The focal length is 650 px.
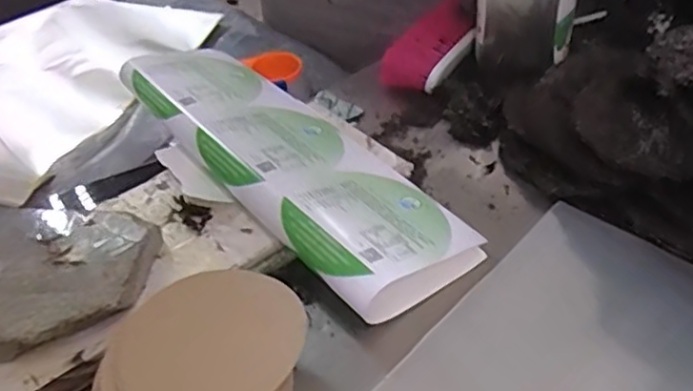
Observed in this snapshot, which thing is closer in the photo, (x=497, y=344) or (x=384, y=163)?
(x=497, y=344)

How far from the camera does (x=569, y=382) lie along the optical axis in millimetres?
529

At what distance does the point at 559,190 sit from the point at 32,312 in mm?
497

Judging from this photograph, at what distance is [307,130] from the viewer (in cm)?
73.4

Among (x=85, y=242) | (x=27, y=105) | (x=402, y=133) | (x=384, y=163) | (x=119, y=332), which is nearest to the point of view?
(x=119, y=332)

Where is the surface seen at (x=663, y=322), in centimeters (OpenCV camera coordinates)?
(27.1, 10.9, 54.9)

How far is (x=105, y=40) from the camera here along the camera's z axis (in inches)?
46.14

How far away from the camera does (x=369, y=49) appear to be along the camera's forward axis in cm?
105.2

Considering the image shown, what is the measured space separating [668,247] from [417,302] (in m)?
0.24

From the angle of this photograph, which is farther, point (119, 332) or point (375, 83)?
point (375, 83)

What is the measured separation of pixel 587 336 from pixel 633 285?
0.07m

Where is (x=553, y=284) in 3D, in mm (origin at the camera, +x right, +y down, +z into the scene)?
(189, 81, 590)

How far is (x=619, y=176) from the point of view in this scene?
0.62 meters

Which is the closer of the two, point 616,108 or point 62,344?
point 62,344

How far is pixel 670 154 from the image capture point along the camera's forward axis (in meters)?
0.57

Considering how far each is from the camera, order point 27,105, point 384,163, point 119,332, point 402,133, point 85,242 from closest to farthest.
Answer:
point 119,332 → point 85,242 → point 384,163 → point 402,133 → point 27,105

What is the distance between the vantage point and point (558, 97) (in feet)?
2.28

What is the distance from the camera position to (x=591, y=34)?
0.93 meters

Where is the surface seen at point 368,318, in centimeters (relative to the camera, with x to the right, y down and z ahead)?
(1.8, 10.0, 53.2)

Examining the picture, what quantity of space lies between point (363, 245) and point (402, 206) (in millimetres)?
86

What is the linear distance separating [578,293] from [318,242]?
23.8cm

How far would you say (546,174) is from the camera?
0.68 m

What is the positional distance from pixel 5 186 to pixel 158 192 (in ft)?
1.17
